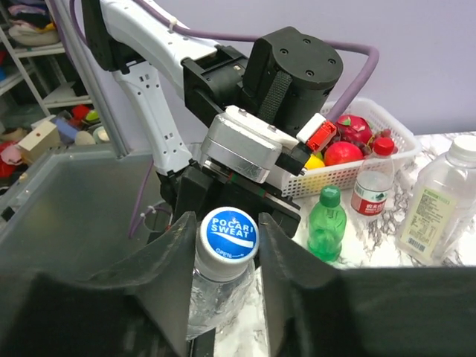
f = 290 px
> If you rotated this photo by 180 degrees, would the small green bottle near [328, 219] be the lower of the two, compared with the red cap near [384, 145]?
no
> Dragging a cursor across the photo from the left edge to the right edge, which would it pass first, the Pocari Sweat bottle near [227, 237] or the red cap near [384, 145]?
the Pocari Sweat bottle
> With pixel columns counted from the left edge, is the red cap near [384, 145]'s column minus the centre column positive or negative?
positive
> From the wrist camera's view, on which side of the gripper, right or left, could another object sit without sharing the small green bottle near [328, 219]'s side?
left
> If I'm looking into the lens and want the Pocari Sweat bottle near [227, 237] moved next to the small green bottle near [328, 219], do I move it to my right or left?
left
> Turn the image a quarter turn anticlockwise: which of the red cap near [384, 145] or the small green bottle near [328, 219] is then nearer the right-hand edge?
the small green bottle
